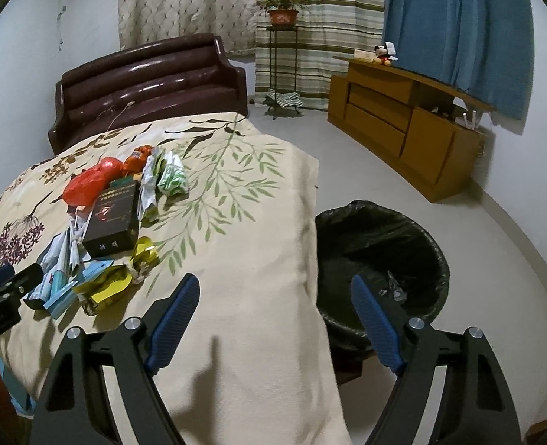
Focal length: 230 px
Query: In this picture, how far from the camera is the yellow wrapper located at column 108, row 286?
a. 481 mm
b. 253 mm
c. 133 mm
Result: c
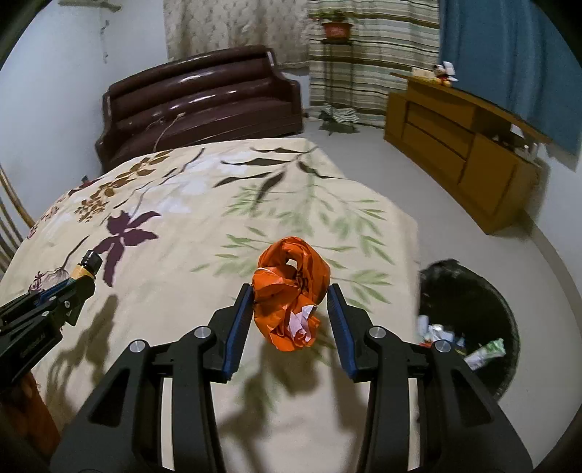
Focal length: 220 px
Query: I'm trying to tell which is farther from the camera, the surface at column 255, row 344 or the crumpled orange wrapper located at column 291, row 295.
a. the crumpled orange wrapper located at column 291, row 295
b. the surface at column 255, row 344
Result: b
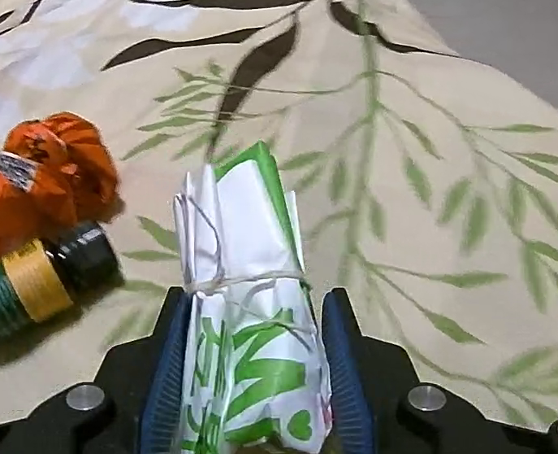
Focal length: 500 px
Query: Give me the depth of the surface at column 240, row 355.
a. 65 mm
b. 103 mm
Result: b
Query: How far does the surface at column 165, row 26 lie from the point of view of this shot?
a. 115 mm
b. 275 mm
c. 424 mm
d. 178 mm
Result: b
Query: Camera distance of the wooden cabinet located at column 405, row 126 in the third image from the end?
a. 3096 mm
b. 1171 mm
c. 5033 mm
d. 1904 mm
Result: b
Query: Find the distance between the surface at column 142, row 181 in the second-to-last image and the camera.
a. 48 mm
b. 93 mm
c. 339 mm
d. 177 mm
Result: c
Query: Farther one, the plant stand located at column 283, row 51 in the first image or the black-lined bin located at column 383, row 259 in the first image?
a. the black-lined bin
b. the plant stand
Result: b
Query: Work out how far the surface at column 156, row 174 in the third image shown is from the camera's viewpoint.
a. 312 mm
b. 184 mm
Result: b
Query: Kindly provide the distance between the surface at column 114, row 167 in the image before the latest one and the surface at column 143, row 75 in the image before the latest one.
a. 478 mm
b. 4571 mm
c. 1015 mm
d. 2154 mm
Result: c
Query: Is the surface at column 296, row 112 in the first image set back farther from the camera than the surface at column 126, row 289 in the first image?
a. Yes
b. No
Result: a
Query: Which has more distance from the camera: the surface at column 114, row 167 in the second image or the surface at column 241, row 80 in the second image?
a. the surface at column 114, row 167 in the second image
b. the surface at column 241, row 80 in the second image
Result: b
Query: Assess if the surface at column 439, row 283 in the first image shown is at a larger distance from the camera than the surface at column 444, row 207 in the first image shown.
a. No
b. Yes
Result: a
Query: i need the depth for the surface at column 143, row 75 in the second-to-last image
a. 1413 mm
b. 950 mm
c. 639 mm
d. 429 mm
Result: a
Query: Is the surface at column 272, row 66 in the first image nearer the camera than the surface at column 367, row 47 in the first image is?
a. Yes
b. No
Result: b
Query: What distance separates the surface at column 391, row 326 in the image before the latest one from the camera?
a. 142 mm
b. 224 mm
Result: a
